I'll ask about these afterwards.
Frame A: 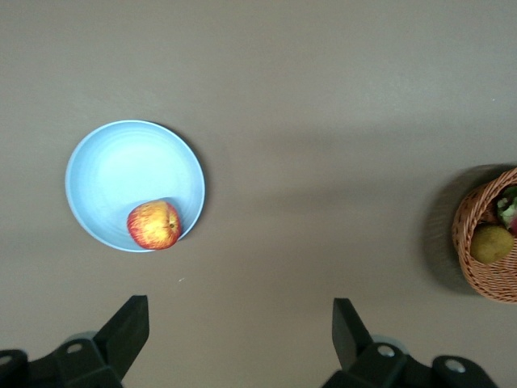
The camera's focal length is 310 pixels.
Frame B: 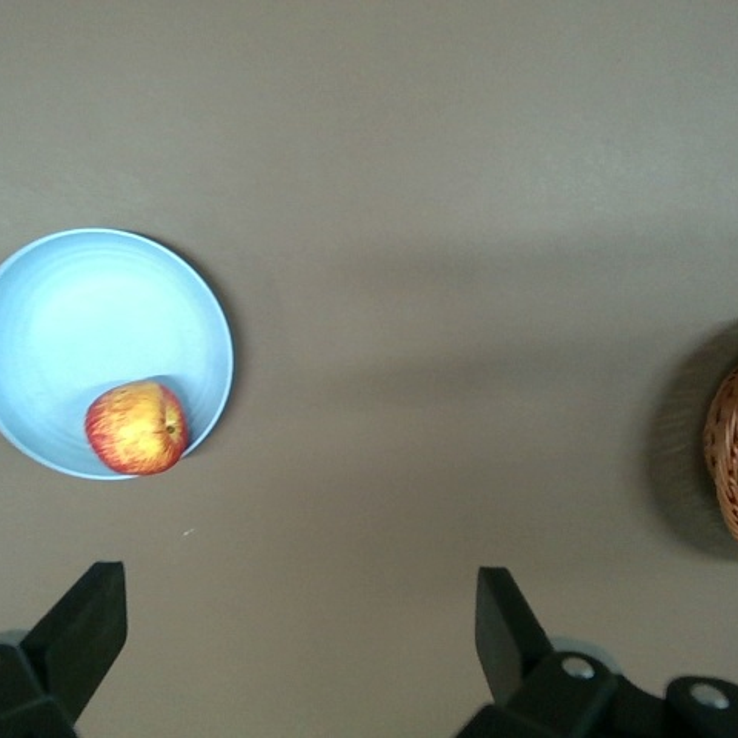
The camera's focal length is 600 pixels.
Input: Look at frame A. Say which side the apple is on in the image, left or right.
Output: Left
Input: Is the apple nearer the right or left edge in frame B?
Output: Left
